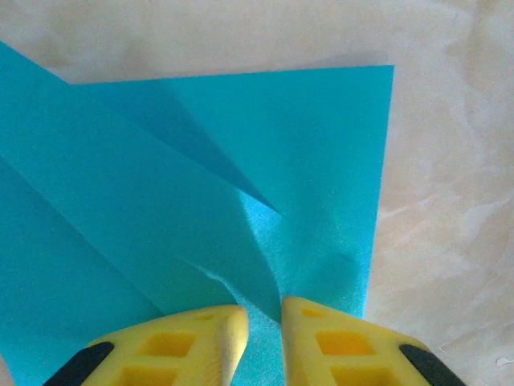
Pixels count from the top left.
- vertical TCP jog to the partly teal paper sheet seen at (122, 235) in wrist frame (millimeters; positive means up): +31
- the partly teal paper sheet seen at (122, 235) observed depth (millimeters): 75
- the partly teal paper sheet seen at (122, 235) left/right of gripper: left
